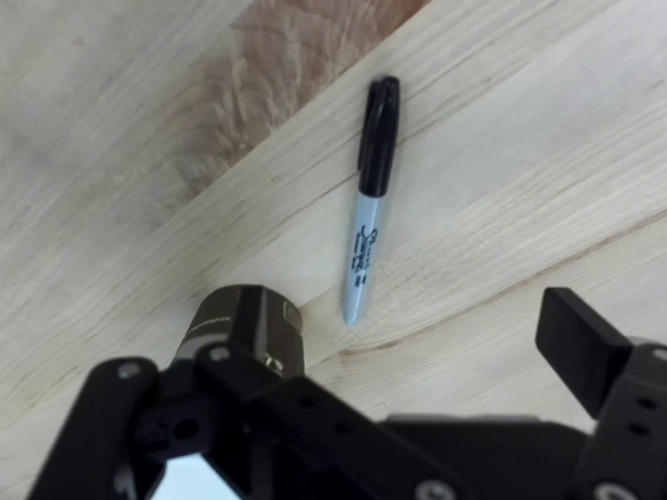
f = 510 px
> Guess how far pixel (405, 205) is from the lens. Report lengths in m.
Around 0.240 meters.
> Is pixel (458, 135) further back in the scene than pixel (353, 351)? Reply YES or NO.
NO.
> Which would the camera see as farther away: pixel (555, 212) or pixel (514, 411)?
Pixel (514, 411).
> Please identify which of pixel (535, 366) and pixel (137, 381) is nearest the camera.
Pixel (137, 381).
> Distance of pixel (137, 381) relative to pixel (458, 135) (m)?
Around 0.167 meters.
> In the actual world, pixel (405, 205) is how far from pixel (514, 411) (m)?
Around 0.179 meters.
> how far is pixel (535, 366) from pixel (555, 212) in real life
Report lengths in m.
Around 0.111 meters.
